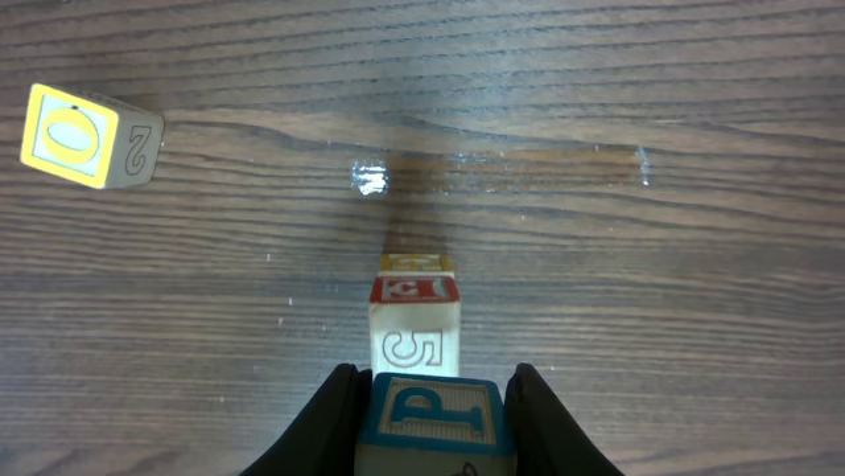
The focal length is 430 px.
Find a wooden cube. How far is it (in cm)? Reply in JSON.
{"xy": [415, 302], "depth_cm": 14.0}
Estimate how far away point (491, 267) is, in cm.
19.7
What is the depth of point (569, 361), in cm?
20.8
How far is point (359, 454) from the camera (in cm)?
7.6
